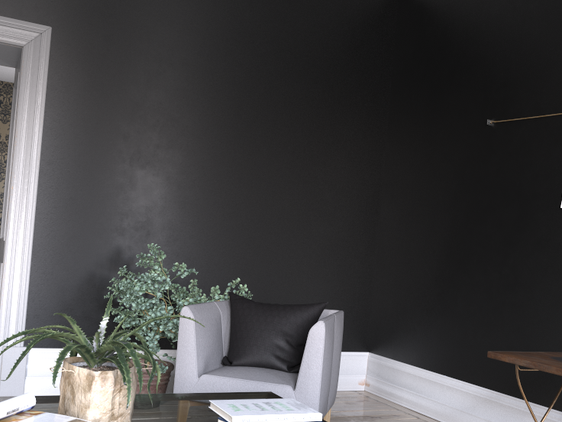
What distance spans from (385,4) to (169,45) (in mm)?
1991

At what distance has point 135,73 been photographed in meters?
5.02

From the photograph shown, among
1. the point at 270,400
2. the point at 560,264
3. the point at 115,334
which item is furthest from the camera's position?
the point at 560,264

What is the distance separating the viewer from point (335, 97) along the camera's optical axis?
572 cm

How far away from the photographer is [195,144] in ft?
17.1

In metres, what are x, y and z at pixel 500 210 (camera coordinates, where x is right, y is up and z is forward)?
(1.49, 0.00, 4.55)

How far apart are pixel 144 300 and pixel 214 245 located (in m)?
1.22

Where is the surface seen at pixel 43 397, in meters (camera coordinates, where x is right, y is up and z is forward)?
(-0.80, -0.63, 2.29)

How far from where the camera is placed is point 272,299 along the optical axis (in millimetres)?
5441

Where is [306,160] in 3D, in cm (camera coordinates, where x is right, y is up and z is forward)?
(21, 42, 560)

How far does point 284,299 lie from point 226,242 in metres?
0.68

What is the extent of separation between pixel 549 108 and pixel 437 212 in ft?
4.03

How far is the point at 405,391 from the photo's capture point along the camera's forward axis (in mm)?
5235

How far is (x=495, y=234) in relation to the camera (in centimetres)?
456

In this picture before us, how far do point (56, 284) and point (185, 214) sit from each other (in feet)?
3.46

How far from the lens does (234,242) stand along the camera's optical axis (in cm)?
531

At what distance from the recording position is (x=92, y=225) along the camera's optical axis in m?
4.86

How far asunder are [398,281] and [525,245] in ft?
4.67

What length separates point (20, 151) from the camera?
4.68 m

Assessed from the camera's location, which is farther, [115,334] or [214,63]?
[214,63]

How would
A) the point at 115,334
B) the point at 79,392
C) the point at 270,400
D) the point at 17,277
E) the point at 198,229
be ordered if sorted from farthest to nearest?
the point at 198,229 → the point at 17,277 → the point at 270,400 → the point at 115,334 → the point at 79,392

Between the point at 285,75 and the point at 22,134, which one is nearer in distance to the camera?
the point at 22,134

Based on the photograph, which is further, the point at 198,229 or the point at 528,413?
the point at 198,229
